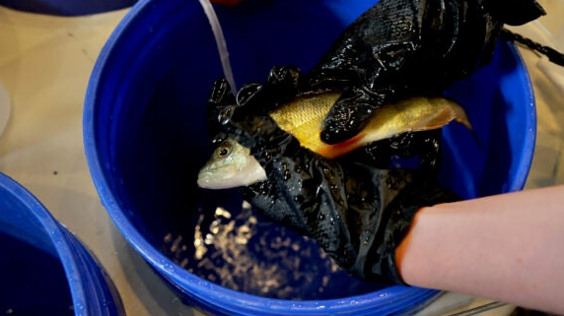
(1) How far away does the wrinkled black plastic at 326,185 sit from the point where this was shot, in cm? Tell me briefly.
Solution: Depth: 37.4 centimeters.
(2) How much depth separates the point at 447,246 from the point at 228,237, in cm? Tell me briefly.
Solution: About 20.6 centimeters.
(3) Assess if the fish with white belly is at a larger distance from the camera than the point at 349,194. Reply YES or NO.
Solution: YES
(4) How far off is the point at 406,249 from whoever took this picture, in cm? Tell me briefly.
Solution: Depth: 35.1 centimeters.
(5) So how far is the point at 349,194 from the wrinkled black plastic at 326,185, in cm? Tell me briefly.
Solution: They're about 1.4 centimeters apart.
